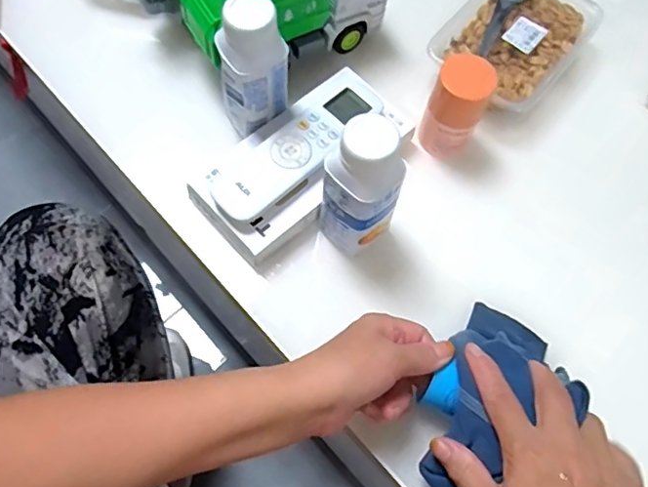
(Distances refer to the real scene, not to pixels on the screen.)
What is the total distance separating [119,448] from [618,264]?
460mm

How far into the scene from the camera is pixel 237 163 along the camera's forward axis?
45.9 centimetres

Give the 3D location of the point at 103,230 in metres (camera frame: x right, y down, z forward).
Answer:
(-0.198, -0.011, 0.483)

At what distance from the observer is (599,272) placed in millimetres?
528

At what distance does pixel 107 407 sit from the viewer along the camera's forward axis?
1.040ft

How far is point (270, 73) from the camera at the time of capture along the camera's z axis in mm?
432

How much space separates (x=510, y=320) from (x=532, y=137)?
0.20 meters

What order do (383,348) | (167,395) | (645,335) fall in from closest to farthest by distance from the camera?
(167,395) < (383,348) < (645,335)

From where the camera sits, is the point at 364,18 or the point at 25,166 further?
the point at 25,166

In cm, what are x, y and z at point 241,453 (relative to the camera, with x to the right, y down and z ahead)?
(-5.1, 12.9, 33.6)

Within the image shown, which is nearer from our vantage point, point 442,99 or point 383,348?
point 383,348

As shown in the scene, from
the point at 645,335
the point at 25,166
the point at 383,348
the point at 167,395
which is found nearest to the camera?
the point at 167,395

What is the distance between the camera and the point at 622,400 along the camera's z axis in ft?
1.64

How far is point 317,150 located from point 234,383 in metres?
0.21

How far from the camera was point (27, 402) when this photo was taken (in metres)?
0.31

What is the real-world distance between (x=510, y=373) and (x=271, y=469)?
0.49 metres

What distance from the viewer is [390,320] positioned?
390 mm

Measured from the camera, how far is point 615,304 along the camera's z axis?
51.9 cm

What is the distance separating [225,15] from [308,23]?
0.12 metres

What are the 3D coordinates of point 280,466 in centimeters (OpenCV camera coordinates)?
(-6.1, 31.3, 76.5)

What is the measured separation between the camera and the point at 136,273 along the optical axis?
526mm

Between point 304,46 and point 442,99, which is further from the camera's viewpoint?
point 304,46

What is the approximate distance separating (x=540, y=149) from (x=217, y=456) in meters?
0.42
